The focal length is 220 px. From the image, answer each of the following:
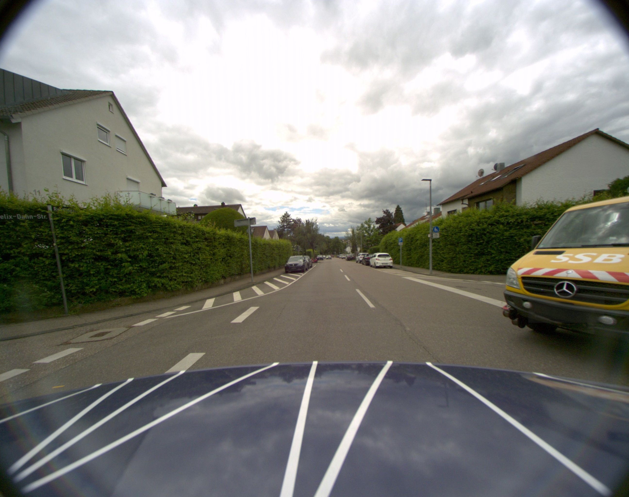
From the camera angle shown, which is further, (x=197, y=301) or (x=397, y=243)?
(x=397, y=243)

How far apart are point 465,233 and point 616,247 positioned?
32.9 ft

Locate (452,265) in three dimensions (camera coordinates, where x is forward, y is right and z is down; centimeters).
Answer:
(1445, 893, 97)

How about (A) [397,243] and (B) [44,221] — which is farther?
(A) [397,243]

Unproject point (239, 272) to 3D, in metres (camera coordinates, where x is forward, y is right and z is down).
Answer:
(13.94, -4.80, 1.35)

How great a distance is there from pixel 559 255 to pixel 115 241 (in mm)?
10338

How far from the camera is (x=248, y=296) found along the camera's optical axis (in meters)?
9.04

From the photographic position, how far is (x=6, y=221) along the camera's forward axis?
16.6 feet

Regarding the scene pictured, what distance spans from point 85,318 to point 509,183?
85.1ft

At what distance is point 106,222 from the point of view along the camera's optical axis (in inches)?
247

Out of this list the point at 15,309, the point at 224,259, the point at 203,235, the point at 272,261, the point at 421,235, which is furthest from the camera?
the point at 272,261

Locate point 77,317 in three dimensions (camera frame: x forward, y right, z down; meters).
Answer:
(5.98, -6.45, 1.79)

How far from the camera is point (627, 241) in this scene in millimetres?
3926

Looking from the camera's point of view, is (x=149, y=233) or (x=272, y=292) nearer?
(x=149, y=233)

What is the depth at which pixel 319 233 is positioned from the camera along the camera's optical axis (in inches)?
1851

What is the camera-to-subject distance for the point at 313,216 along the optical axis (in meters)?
45.1

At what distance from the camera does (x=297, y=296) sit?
854cm

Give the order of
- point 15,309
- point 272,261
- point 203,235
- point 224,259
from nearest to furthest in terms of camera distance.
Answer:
point 15,309, point 203,235, point 224,259, point 272,261

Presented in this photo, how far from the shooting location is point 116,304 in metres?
6.64

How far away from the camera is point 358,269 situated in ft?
74.8

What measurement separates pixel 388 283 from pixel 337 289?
3193 mm

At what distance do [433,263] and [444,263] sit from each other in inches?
42.1

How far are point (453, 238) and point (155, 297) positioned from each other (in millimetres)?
16105
